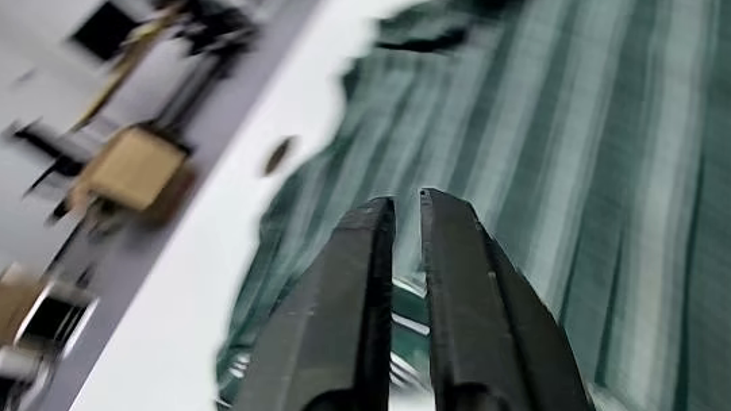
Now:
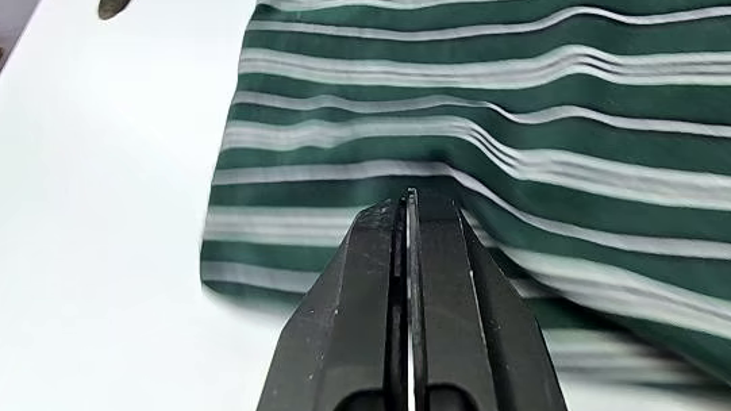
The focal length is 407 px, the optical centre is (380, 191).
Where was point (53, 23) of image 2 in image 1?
[239, 165]
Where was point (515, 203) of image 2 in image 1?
moved
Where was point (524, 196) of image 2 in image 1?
moved
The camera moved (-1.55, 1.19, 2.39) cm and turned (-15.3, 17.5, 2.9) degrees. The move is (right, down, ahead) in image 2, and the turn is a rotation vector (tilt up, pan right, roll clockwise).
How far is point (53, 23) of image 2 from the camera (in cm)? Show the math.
Match in image 1: (239, 165)
Lens distortion: small
Corrected for the turn = (239, 165) rotated by (15.3, -17.5, -2.9) degrees = (58, 47)
Parallax in y = 47 − 23 = 24 px
Pixels from centre = 47 − 191 = -144 px
Depth = (focal length × move down − pixels from centre × move ahead) / parallax = (407 × 1.19 − (-144) × 2.39) / 24 = (484.33 − (-344.16)) / 24 = 828.49 / 24 = 34.5 cm
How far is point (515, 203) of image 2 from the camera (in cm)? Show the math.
Match in image 1: it moved, so can't triangulate
Depth by eye ≈ 12.7 cm
